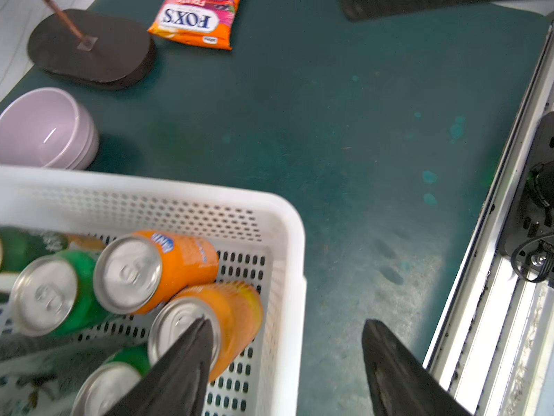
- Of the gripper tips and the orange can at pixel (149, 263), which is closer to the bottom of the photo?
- The gripper tips
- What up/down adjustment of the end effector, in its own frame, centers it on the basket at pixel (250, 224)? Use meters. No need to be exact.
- Down by 0.03m
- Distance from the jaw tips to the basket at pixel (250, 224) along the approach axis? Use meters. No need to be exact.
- 0.13m
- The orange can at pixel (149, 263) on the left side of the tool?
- Yes
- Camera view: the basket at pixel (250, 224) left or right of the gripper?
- Left
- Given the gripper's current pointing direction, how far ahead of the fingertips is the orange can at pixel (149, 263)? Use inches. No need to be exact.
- 3in
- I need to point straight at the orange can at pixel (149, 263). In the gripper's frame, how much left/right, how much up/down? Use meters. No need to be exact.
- Left by 0.10m; down by 0.03m
